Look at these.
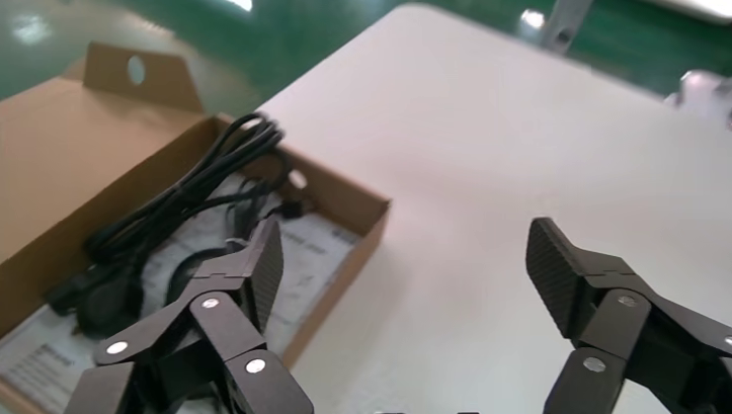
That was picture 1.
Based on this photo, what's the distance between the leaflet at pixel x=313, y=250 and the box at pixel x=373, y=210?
approx. 6.1 centimetres
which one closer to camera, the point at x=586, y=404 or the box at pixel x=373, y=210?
the point at x=586, y=404
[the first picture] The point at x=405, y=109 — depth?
approx. 52.2 centimetres
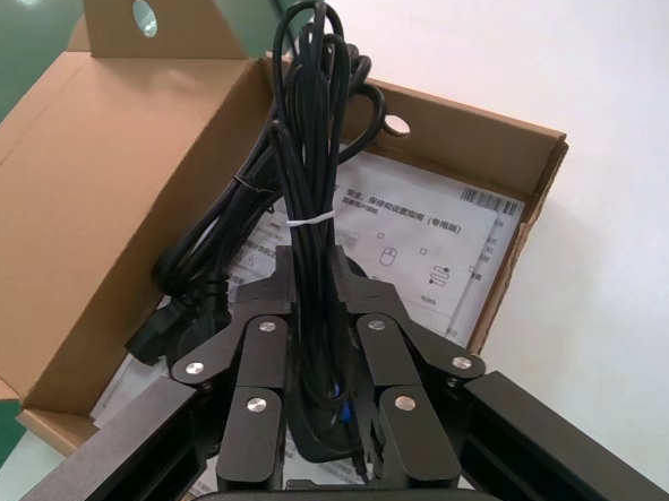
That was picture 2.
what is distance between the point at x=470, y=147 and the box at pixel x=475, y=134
approx. 1.2 centimetres
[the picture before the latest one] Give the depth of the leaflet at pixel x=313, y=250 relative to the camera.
approx. 37.1 centimetres
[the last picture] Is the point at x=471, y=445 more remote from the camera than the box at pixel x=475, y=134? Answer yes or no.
no
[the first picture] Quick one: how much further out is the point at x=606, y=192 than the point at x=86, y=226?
approx. 15.1 centimetres
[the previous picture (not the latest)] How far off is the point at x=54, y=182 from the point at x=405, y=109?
approx. 35.2 centimetres
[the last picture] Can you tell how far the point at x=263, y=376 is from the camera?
approx. 10.1 centimetres
